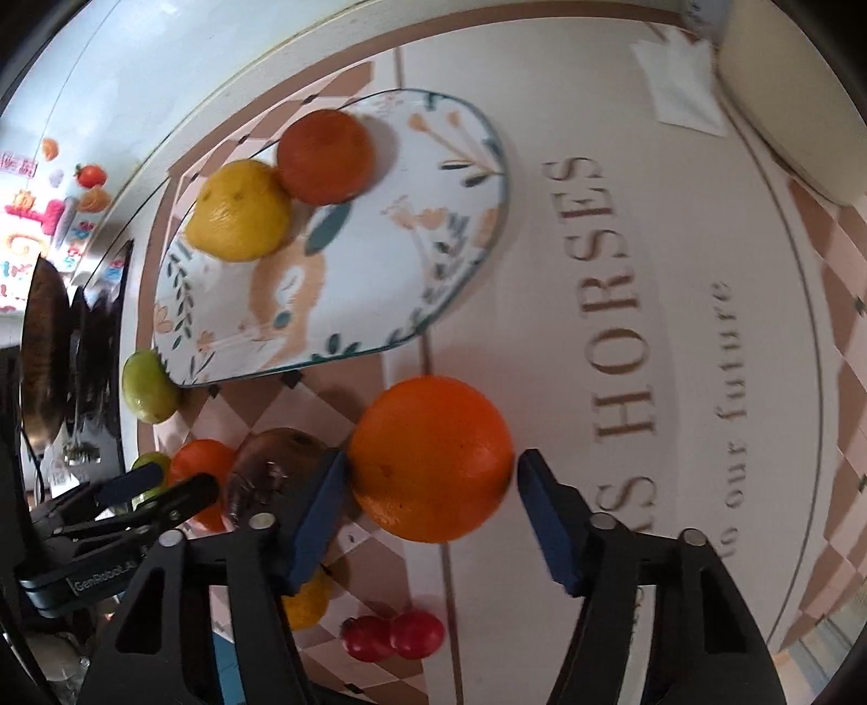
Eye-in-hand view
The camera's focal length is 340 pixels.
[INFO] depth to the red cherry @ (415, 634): 5.2 inches
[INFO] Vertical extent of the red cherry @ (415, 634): 1.0 inches
